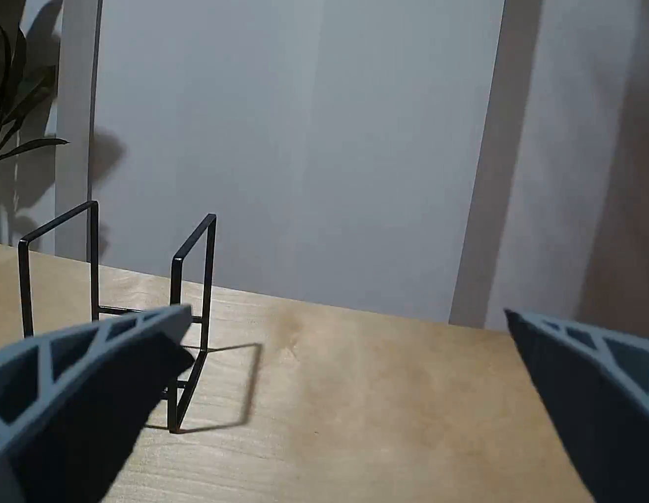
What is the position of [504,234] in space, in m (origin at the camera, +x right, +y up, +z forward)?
(0.591, 0.042, 1.551)

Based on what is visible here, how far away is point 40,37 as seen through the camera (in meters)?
1.358

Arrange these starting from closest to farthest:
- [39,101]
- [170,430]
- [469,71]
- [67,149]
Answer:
[170,430], [469,71], [39,101], [67,149]

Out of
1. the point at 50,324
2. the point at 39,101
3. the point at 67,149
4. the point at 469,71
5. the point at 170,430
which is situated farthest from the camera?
the point at 67,149

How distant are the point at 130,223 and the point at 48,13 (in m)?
0.745

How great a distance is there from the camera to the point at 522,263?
1574mm

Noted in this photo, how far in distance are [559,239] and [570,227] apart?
0.057 m

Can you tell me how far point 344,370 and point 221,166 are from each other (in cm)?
124.9

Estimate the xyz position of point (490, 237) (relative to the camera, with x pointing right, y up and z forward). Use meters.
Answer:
(0.546, 0.033, 1.560)

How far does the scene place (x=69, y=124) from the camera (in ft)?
4.931

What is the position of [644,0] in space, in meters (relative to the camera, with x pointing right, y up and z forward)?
(1.005, 0.763, 1.273)

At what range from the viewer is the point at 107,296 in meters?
0.555

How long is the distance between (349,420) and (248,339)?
150mm

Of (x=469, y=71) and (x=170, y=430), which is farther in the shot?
(x=469, y=71)

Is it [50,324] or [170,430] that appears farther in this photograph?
[50,324]

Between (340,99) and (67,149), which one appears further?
(67,149)

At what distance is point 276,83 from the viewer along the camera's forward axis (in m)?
1.493

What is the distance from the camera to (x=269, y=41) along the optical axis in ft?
4.777

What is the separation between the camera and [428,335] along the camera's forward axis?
0.556m

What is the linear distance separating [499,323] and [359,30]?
1.073 meters

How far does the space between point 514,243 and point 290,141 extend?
81.4cm

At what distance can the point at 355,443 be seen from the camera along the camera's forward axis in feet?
1.257

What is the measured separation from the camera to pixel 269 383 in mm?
442
